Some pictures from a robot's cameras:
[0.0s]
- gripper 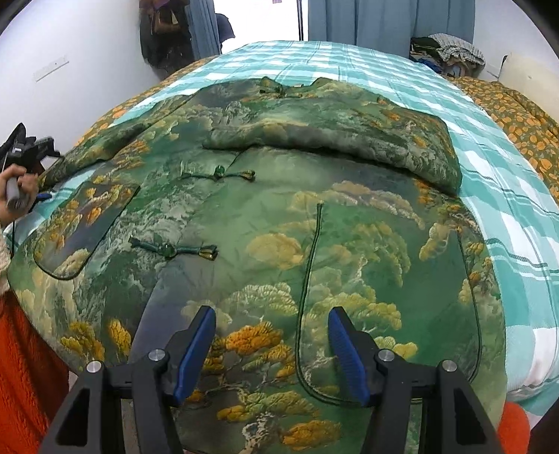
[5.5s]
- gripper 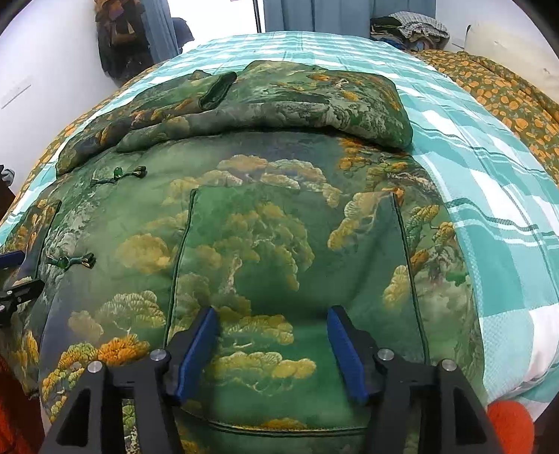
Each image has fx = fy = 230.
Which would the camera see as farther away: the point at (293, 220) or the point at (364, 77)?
The point at (364, 77).
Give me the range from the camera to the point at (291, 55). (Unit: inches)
22.5 in.
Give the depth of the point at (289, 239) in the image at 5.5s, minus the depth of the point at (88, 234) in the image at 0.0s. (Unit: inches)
-2.6 in.
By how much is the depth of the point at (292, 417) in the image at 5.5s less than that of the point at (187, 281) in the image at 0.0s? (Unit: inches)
3.0 in.
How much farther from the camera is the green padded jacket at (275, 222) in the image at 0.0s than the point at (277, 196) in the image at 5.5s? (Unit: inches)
1.6 in.
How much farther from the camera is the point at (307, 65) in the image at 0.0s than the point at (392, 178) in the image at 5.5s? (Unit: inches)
20.2 in.
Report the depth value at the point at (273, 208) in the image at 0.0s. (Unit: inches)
7.2 in.
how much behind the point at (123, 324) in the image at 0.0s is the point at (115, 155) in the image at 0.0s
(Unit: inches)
7.7 in.
